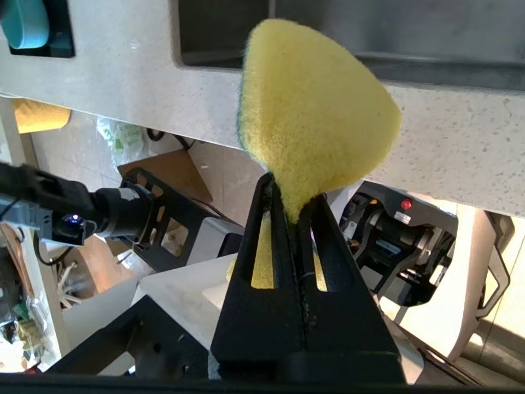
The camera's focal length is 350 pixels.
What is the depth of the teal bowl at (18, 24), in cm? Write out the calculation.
True size ≈ 9.6 cm
Edge pixels: (0, 24), (48, 24)
Size in pixels = 48 - 0 = 48 px
Depth = focal length × true size / size in pixels = 350 × 9.6 / 48 = 70.0 cm
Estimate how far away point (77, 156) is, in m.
2.59
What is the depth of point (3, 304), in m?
1.37
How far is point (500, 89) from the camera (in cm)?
28.4
